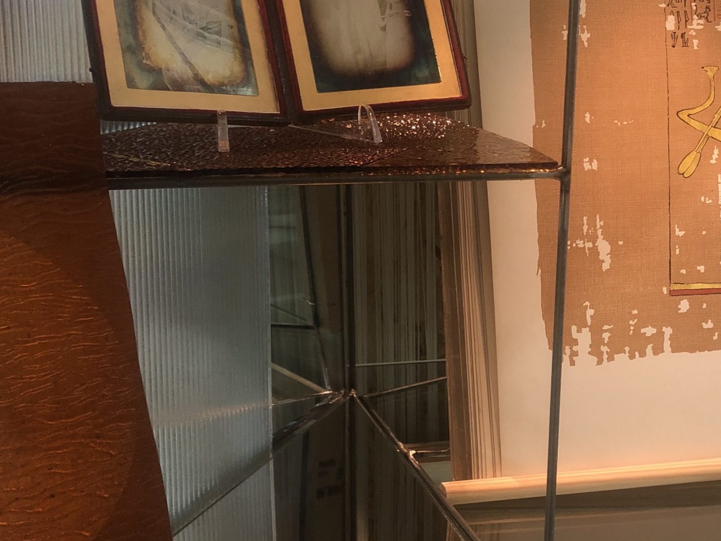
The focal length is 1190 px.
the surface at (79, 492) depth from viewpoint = 42.8 centimetres
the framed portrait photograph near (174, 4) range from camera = 47.9 centimetres
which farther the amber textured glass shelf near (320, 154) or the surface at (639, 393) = the surface at (639, 393)
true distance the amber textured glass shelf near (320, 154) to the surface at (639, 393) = 29.4 centimetres
